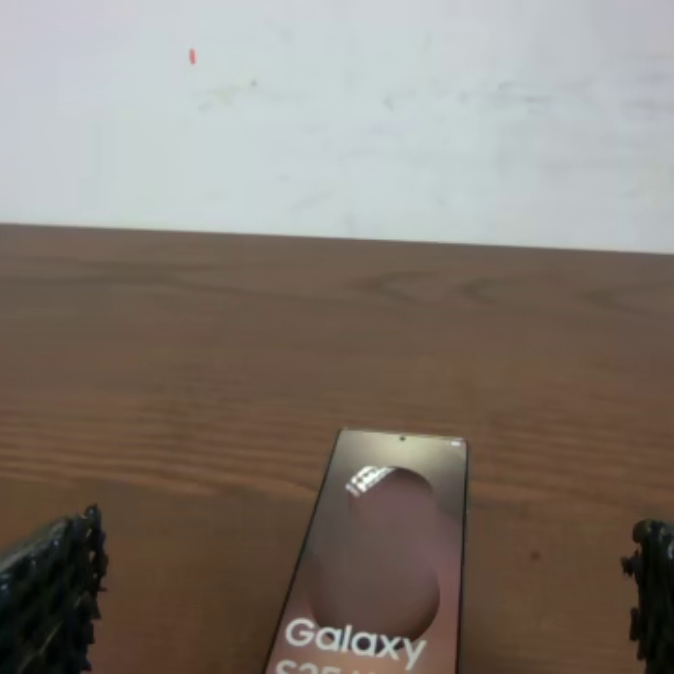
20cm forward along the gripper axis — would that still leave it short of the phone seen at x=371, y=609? no
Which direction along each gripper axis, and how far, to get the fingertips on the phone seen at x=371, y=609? left: 0.5cm; down: 14.6cm; forward: 11.1cm
